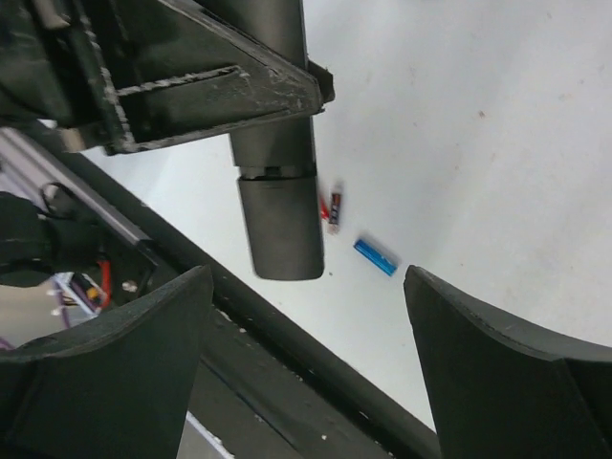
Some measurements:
How far must I translate sideways so my jaws align with the blue battery? -> right 1.9 in
How far away along the pointing direction is the blue battery from the gripper fingertips? -> around 4.8 in
